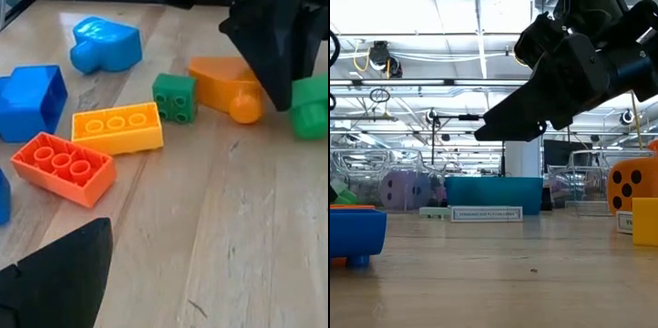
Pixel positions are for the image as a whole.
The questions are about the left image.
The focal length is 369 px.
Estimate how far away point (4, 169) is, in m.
0.27
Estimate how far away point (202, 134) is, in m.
0.29
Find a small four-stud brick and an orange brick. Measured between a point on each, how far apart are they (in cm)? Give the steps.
Small four-stud brick: pixel (174, 96), depth ≈ 28.5 cm
Orange brick: pixel (227, 84), depth ≈ 28.9 cm
Gap across the image ≈ 4.2 cm
Depth gap = 28.9 − 28.5 = 0.4 cm
Total distance = √(gap across the image² + depth gap²) = √(4.2² + 0.4²) = 4.2 cm
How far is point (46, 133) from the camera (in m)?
0.26
